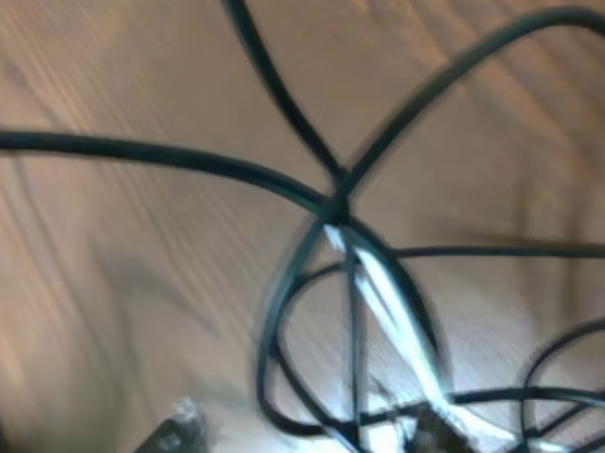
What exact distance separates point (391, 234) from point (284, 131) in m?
0.087

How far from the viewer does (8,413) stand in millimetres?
418

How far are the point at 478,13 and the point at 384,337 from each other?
0.162 meters

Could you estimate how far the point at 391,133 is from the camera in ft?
0.992

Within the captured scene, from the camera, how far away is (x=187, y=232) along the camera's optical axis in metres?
0.359

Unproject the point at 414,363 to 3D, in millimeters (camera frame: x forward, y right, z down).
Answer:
(282, 53, 65)

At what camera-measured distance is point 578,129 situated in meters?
0.263

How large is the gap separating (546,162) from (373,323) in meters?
0.108

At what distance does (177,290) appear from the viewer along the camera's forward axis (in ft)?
1.172

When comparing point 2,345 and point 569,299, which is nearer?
point 569,299

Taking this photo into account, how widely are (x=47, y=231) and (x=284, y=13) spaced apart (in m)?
0.224

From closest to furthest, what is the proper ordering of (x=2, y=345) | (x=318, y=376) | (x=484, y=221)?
(x=484, y=221) < (x=318, y=376) < (x=2, y=345)

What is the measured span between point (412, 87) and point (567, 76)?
7.1cm

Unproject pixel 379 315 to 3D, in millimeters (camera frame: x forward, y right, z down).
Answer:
(293, 37, 44)

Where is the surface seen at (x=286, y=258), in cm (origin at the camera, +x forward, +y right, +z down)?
(32.4, -0.9, 1.8)

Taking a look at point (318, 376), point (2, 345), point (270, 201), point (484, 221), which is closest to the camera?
point (484, 221)

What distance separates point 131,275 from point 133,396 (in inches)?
2.98

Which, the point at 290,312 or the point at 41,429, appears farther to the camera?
the point at 41,429

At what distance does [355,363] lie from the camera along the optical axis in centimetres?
29.7

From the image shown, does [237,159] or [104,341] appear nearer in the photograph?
[237,159]

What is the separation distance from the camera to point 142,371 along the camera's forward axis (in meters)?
0.362

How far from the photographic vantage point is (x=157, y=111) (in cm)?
38.3

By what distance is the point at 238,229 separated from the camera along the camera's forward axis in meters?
0.341
